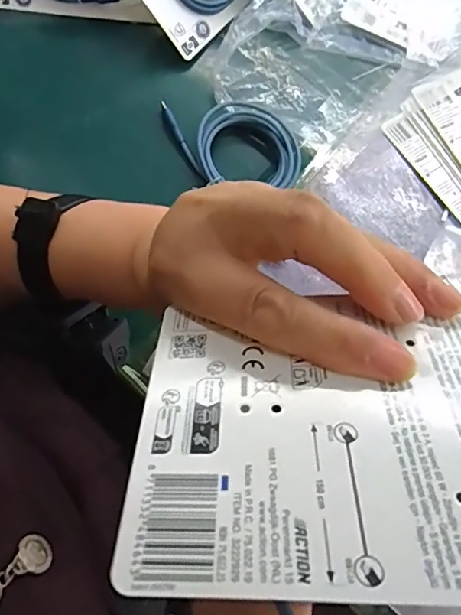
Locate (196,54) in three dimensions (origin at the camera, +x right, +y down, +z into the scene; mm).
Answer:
(-30, -226, 434)

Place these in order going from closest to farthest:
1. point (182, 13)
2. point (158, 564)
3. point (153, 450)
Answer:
1. point (158, 564)
2. point (153, 450)
3. point (182, 13)

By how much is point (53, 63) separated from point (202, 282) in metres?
0.370

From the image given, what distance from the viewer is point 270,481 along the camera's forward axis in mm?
136

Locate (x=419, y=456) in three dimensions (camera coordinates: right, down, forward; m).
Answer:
(0.050, 0.039, 0.140)

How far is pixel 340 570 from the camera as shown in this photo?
120 millimetres

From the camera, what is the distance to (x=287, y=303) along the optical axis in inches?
6.28

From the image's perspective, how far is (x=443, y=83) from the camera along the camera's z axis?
0.429 metres

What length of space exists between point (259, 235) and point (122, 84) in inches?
13.10

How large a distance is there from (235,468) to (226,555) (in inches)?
0.86

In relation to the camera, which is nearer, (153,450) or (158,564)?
(158,564)

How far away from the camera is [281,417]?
0.494 ft

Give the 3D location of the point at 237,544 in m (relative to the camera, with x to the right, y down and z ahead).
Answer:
(0.001, 0.055, 0.125)

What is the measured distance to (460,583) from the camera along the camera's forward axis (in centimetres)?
11.7

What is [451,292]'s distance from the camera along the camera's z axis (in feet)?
0.570

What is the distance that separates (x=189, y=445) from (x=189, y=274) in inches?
2.24

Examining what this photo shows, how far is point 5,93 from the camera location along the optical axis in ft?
1.447

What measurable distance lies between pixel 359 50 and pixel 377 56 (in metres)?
0.016

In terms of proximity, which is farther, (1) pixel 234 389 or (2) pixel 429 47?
(2) pixel 429 47

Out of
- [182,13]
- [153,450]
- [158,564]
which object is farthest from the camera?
[182,13]

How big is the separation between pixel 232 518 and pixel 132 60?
1.374 feet

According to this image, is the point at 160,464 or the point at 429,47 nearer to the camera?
the point at 160,464

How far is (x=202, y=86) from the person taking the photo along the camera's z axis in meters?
0.427
